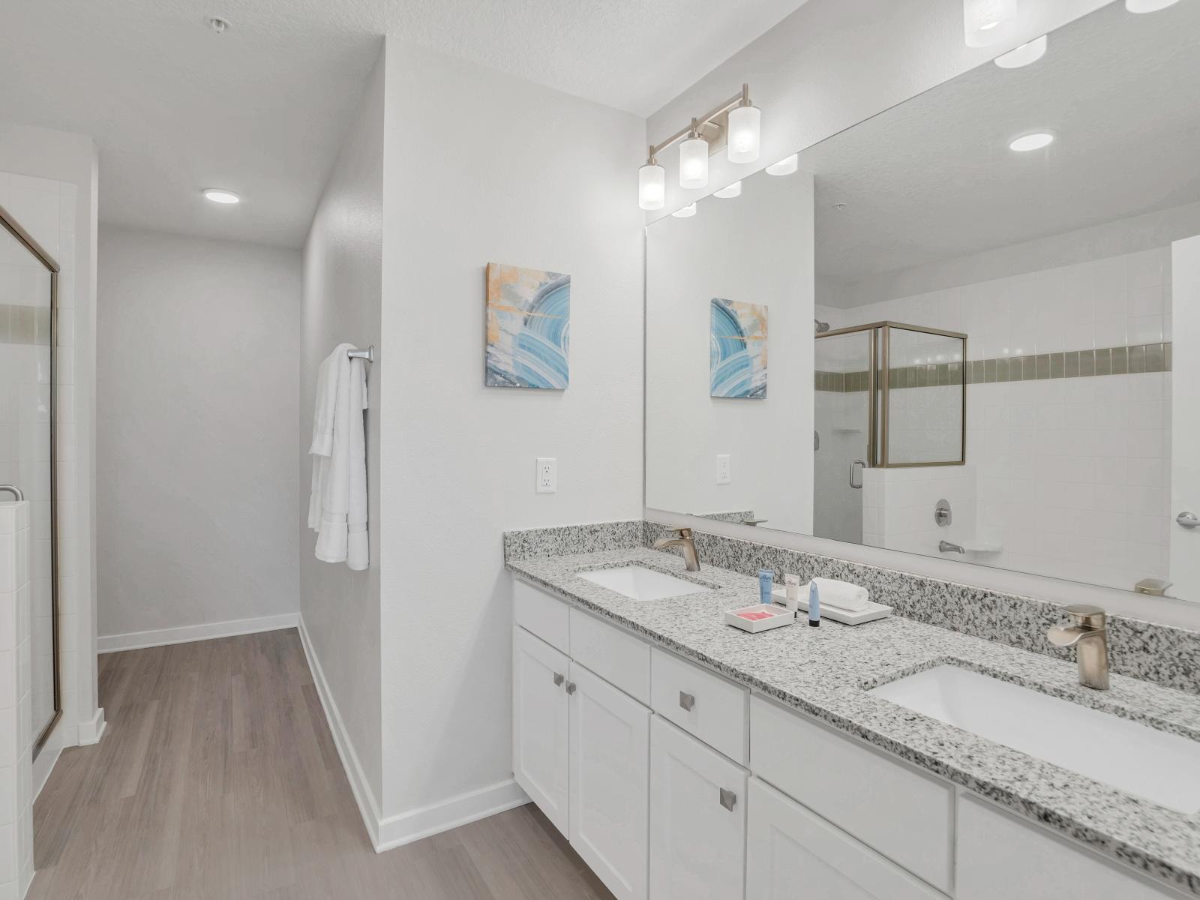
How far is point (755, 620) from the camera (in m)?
1.45
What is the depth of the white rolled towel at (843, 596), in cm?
151.8
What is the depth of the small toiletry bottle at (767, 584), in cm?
161.4
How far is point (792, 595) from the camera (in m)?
1.58
